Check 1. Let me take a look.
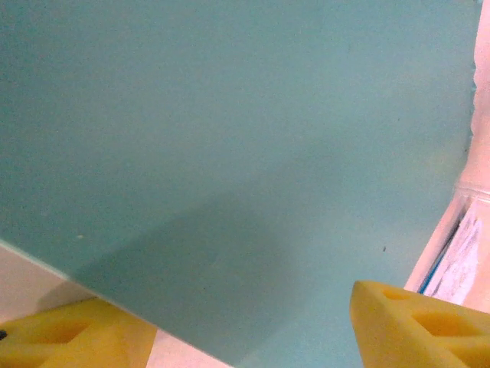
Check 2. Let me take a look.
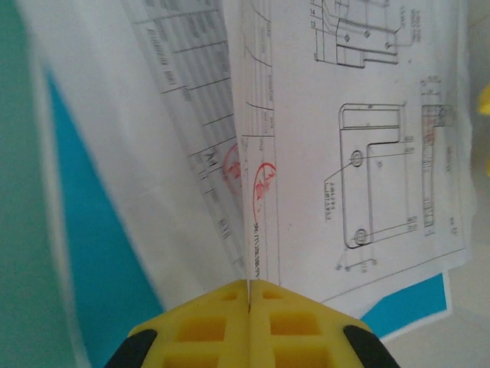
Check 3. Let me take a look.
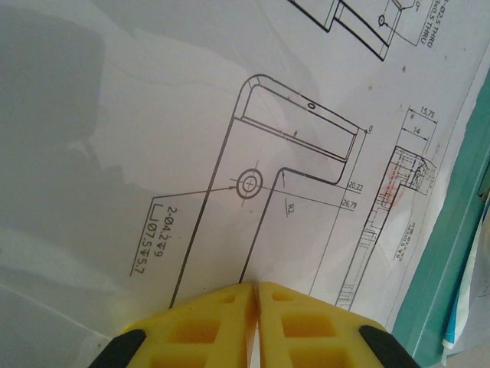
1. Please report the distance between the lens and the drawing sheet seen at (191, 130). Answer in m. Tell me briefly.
Looks like 0.068 m.
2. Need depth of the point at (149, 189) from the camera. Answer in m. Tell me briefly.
Somewhere near 0.066 m.
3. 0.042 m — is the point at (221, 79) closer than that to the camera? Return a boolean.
False
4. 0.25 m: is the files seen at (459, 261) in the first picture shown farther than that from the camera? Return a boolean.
True
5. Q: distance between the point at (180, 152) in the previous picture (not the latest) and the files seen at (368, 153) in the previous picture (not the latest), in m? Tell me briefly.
About 0.097 m apart.
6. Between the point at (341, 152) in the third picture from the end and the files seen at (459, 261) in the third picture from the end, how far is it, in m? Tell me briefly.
0.384 m or so.
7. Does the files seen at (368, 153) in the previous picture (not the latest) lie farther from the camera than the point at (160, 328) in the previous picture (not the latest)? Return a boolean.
True
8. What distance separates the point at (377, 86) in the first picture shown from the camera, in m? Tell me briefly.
Approximately 0.137 m.
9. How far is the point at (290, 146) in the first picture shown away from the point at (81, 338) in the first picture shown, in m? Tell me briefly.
Around 0.083 m, point to point.
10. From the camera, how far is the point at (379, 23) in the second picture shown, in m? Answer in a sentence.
That's 0.157 m.
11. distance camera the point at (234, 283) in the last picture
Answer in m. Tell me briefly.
Depth: 0.087 m.
